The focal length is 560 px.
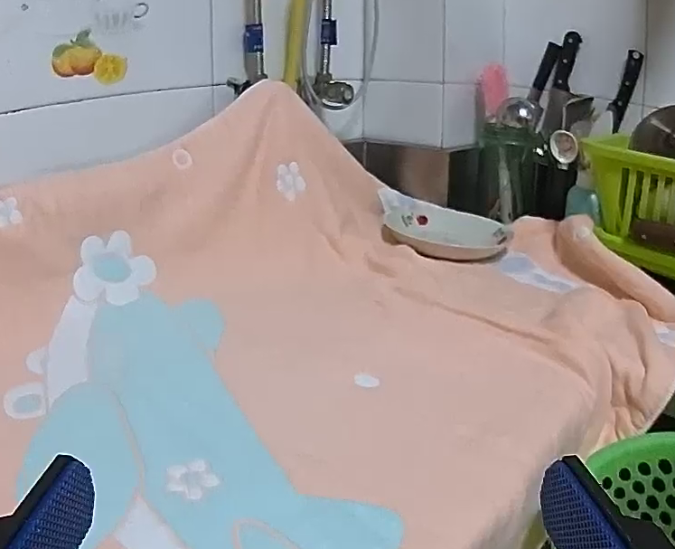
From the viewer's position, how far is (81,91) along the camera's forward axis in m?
0.566

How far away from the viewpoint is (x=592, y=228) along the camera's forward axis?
675mm

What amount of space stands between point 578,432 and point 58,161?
59.1 cm

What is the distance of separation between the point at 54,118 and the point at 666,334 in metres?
0.706

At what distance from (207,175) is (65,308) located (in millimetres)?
240

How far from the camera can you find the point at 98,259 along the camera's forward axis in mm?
590

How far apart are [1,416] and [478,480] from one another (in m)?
0.359

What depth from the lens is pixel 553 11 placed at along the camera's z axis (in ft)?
2.902

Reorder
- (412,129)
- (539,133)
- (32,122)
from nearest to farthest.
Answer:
(32,122) → (539,133) → (412,129)

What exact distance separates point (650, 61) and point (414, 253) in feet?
1.868

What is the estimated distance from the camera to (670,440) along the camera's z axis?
0.409 metres

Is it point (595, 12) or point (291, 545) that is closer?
point (291, 545)

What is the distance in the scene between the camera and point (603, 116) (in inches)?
30.46

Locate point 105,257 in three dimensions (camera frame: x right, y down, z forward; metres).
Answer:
(-0.263, -0.022, 0.596)

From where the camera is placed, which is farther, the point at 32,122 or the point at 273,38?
the point at 273,38

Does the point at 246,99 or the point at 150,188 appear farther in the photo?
the point at 246,99

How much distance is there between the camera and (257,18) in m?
0.694

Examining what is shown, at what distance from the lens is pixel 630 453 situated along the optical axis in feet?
1.328

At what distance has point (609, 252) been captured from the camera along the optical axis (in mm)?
621

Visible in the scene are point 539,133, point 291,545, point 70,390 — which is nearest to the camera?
point 291,545

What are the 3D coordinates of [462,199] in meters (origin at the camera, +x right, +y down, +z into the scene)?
(0.202, -0.123, 0.887)

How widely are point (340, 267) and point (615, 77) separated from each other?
2.042ft

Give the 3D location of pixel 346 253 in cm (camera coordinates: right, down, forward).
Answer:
(1.1, -2.6, 68.4)
